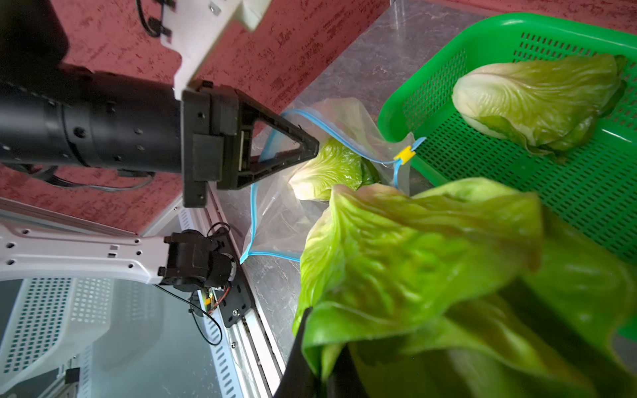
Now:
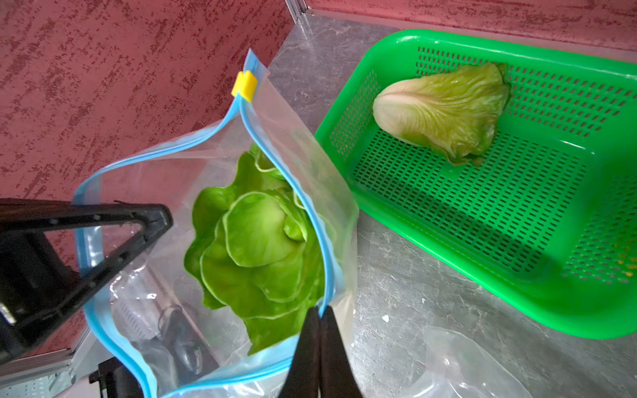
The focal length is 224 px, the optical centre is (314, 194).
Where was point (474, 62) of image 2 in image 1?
[586, 54]
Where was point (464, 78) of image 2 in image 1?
[569, 66]
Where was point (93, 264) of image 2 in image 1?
moved
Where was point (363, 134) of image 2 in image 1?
[434, 116]
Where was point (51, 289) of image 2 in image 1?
moved
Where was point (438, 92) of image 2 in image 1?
[533, 77]
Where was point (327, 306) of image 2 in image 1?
moved
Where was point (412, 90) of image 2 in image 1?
[503, 72]
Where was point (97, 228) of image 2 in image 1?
moved
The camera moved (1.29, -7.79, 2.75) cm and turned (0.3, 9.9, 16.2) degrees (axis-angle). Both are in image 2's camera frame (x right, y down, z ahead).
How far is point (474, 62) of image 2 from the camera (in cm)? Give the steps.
Same point in image 1: (586, 54)
Lens distortion: small, but non-square pixels can throw off triangulation
Depth by eye ≈ 31.2 cm
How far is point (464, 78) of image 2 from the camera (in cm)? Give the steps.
Same point in image 1: (569, 66)
Lens distortion: small, but non-square pixels can throw off triangulation
Depth by eye ≈ 29.1 cm
